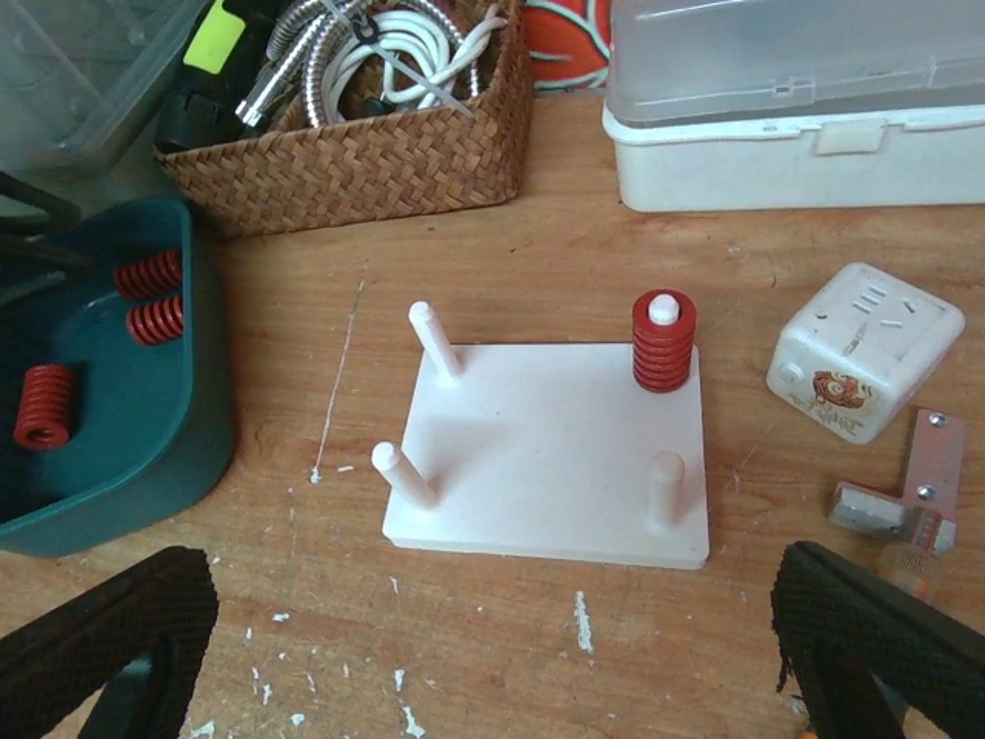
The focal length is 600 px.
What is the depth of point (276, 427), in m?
0.377
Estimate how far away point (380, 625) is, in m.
0.295
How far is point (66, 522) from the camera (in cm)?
30.6
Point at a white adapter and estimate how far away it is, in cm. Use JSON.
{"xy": [870, 337], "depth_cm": 26.3}
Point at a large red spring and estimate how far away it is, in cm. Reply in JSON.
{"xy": [151, 322], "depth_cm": 41.7}
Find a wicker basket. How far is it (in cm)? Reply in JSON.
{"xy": [436, 160], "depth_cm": 40.1}
